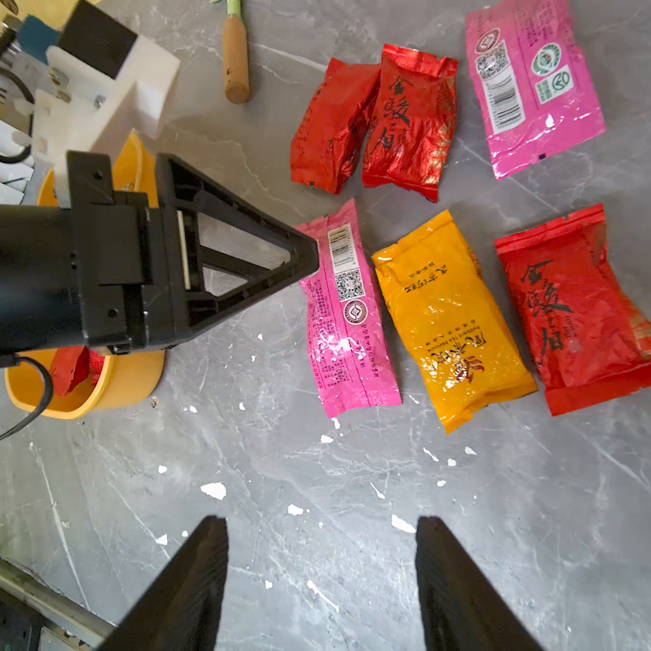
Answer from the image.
Determine the displacement, expressed in the gripper frame, that brings the fingertips to the yellow sachet seen at [442, 308]. Report lengths in mm.
71 right, 4 up, 129 forward
do i go right to grab the pink tea bag seen at [356, 381]? True or false?
True.
How far forward until the jaws are level with the pink tea bag seen at [356, 381], in mm? Leave out the unit.
141
